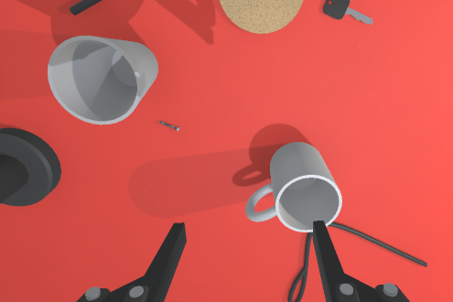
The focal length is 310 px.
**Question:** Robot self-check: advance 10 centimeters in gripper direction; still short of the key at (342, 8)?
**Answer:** Yes.

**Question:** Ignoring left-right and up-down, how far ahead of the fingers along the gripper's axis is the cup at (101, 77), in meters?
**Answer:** About 0.18 meters.

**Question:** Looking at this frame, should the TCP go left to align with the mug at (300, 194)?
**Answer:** No.

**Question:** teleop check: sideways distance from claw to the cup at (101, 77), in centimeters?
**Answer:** Left 15 centimeters.

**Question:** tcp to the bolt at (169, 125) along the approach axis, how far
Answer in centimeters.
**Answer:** About 21 centimeters.

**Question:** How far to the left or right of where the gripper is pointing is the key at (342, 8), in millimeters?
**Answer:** Right 85 millimeters.

